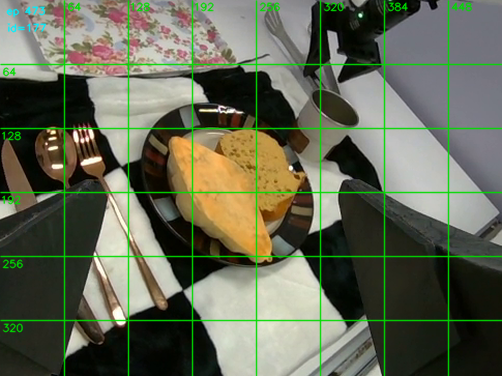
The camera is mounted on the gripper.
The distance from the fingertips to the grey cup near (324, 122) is 16.2 in.
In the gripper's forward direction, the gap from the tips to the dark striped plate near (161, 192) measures 5.9 in.
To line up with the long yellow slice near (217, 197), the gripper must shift left.
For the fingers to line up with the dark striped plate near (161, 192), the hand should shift 2.8 in to the left.
